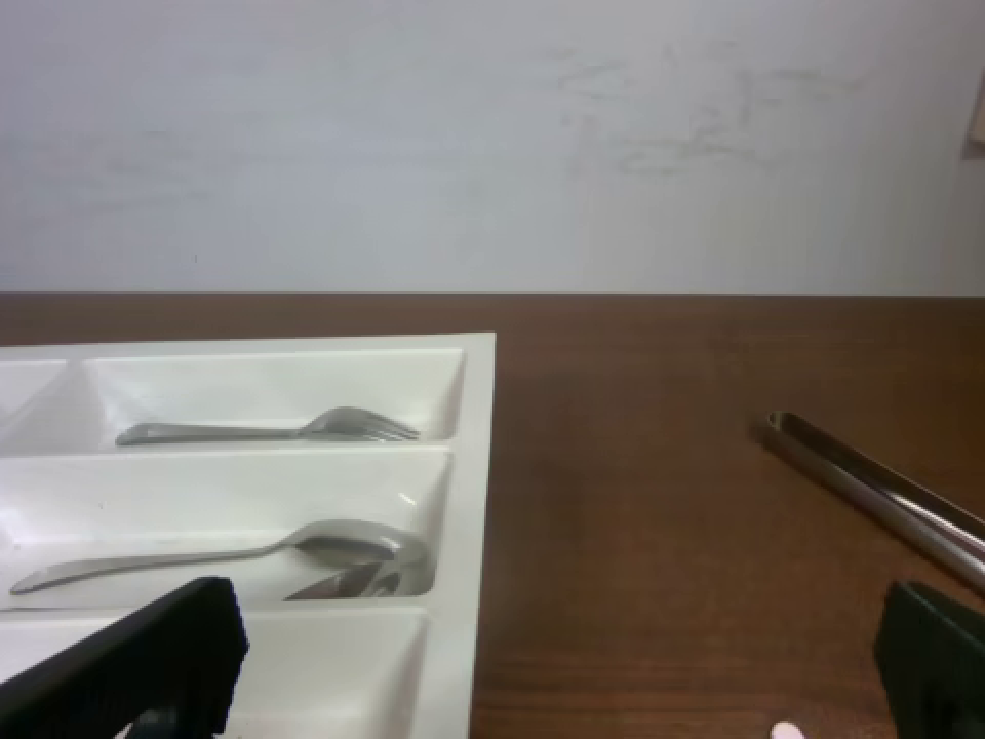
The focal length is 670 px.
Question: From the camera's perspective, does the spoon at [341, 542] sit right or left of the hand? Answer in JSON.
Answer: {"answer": "left"}

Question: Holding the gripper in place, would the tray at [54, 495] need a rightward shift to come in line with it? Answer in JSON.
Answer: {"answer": true}

